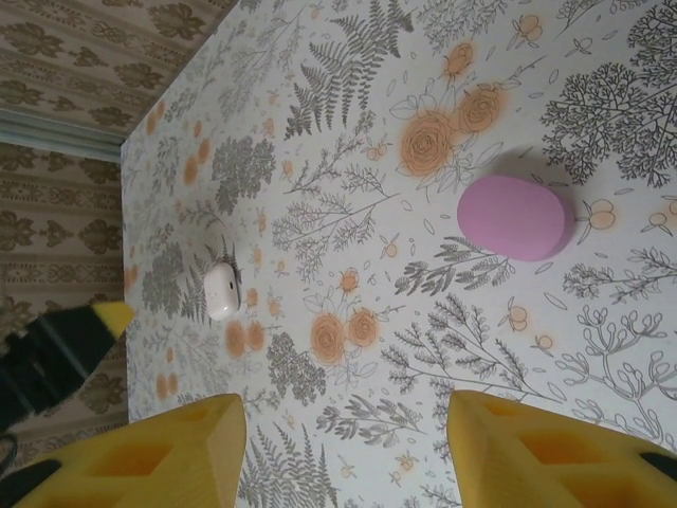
Given 12cm, is the pink oval case at (515, 217) nearer the camera than that? Reply YES or NO. -> NO.
Which one is farther, camera-wise: the surface at (615, 276) or the surface at (504, 174)? -> surface at (504, 174)
Seen from the camera, which is farther off, the surface at (193, 179) or the surface at (34, 88)? -> surface at (34, 88)
distance camera the surface at (504, 489)
[centimeters] Number only. -> 6.4
Can you see whether the surface at (196, 415) or the surface at (537, 381) is farther from the camera? -> surface at (537, 381)
Tell me the distance between the pink oval case at (515, 217) and the surface at (34, 88). [centimeters] Number only. -> 75.7
